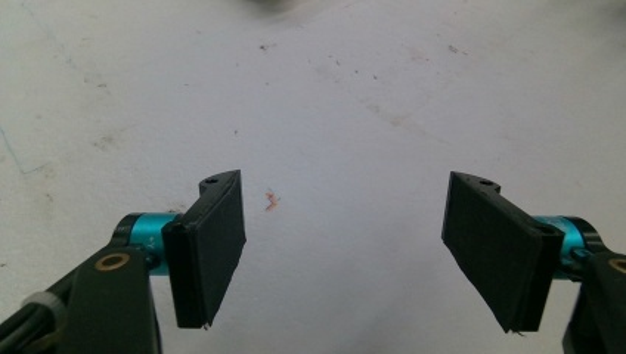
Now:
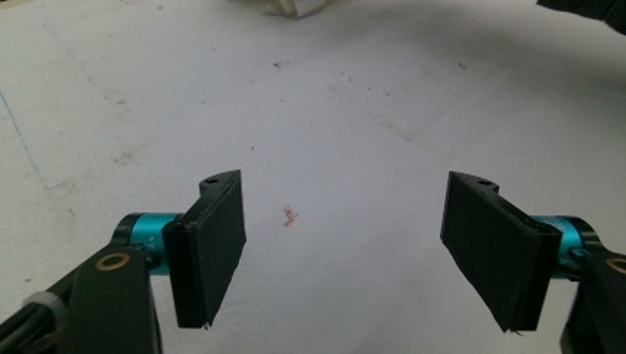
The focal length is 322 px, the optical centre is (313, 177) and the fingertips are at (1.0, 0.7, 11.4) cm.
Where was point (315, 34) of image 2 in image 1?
[303, 16]
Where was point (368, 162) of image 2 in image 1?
[353, 146]
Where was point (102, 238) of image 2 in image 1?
[80, 222]
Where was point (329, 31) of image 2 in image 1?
[318, 13]
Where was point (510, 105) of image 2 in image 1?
[500, 89]
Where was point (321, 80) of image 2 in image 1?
[307, 63]
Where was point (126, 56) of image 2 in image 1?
[107, 38]
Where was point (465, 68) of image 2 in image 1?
[456, 51]
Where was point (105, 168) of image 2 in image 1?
[84, 152]
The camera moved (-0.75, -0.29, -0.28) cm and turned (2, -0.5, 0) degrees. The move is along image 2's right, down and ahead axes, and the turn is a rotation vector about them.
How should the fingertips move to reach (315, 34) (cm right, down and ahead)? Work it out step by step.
Match in image 1: (303, 16)
Lens distortion: small
Corrected for the turn = (303, 16) rotated by (-2, 0.5, 0) degrees = (306, 30)
Disparity in x = 306 - 315 = -9 px, too small to triangulate
Depth: about 28.2 cm
Right of the camera = (x - centre x) * depth / focal length = (315 - 313) * 28.2 / 322 = 0.2 cm
Down from the camera = (y - centre y) * depth / focal length = (34 - 177) * 28.2 / 322 = -12.5 cm
Offset = (right, down, depth) - fingertips = (0.2, -12.5, 28.2) - (1.0, 0.7, 11.4) = (-0.8, -13.2, 16.8) cm
If I closed now, would that point be between the fingertips? no
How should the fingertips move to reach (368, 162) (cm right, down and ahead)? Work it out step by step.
Match in image 1: (353, 146)
Lens distortion: small
Corrected for the turn = (353, 146) rotated by (-2, 0.5, 0) degrees = (356, 157)
Disparity in x = 356 - 368 = -12 px
Pixels from centre = 356 - 313 = 43 px
Depth = (focal length * move right - pixels from centre * move ahead) / disparity = (322 * (-0.75) - 43 * (-0.28)) / (-12) = (-241.5 - (-12.04)) / (-12) = -229.46 / (-12) = 19.1 cm
Right of the camera = (x - centre x) * depth / focal length = (368 - 313) * 19.1 / 322 = 3.3 cm
Down from the camera = (y - centre y) * depth / focal length = (162 - 177) * 19.1 / 322 = -0.9 cm
Offset = (right, down, depth) - fingertips = (3.3, -0.9, 19.1) - (1.0, 0.7, 11.4) = (2.3, -1.6, 7.7) cm
If I closed now, would that point be between the fingertips? no
